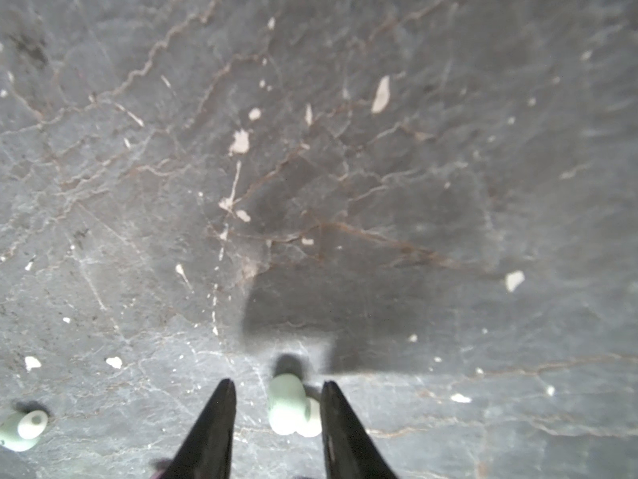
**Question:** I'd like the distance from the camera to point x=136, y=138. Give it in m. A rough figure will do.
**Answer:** 0.07 m

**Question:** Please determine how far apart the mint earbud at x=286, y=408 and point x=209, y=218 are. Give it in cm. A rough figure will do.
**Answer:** 7 cm

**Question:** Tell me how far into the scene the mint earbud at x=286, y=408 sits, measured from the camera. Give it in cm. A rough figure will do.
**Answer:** 10 cm

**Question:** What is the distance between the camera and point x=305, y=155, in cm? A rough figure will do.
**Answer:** 7 cm

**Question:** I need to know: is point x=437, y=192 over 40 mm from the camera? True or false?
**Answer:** true

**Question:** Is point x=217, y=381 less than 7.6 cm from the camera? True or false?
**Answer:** false

